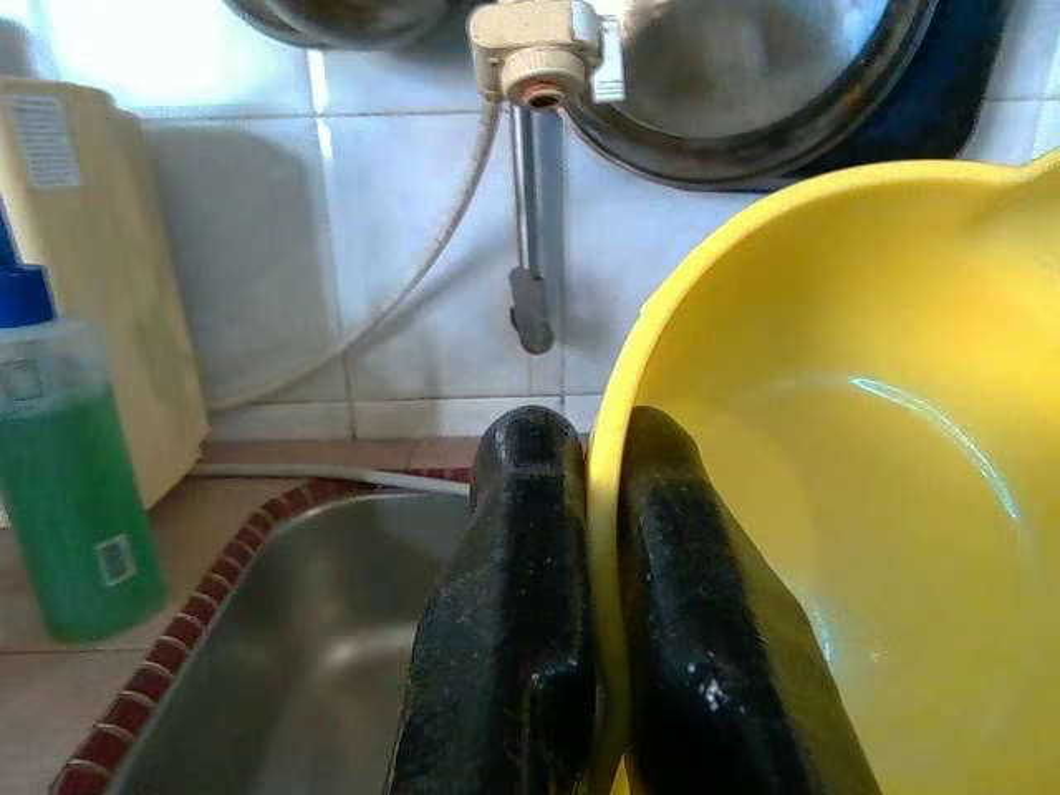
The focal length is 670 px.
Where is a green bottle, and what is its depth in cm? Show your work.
Position in the image: (67, 499)
Opposite edges: (11, 263), (107, 636)
Size in pixels = √((107 - 11)² + (636 - 263)²) = 385 px
True size ≈ 20.4 cm
Depth = focal length × true size / size in pixels = 670 × 20.4 / 385 = 35.5 cm
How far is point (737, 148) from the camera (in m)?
0.467
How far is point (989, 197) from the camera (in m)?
0.103
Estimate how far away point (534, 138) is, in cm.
52.1
